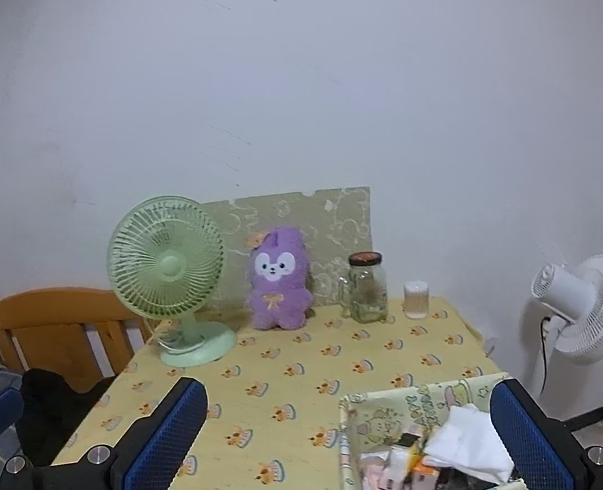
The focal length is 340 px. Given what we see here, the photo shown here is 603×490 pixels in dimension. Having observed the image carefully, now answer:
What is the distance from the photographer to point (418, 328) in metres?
0.645

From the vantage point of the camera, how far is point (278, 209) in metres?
0.791

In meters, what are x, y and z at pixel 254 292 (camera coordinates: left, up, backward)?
(0.104, -0.101, -0.742)

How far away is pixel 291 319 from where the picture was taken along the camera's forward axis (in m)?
0.716

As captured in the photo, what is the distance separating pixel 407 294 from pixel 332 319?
6.82 inches

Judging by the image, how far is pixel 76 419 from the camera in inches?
28.98

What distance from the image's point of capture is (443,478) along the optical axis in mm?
246

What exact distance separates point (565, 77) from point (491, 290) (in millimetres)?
657

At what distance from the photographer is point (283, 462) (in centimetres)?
35.5

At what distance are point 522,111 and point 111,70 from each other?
3.483 ft

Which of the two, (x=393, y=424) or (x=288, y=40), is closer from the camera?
(x=393, y=424)

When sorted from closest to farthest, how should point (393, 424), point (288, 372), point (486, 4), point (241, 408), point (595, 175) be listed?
point (393, 424), point (241, 408), point (288, 372), point (486, 4), point (595, 175)

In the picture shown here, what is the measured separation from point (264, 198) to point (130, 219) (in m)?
0.345

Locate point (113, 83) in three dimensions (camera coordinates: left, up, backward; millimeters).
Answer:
(501, 430, -732)

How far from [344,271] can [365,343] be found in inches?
8.90

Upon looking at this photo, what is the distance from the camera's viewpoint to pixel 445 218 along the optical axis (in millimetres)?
769

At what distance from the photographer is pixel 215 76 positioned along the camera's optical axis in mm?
726

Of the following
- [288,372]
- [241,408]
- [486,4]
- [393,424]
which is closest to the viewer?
[393,424]

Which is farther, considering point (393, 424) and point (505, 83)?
point (505, 83)

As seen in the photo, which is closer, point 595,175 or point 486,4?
point 486,4

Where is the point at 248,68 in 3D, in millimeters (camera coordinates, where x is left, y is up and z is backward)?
(133, 412, -719)

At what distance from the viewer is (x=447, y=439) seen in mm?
255

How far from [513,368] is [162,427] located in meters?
1.072
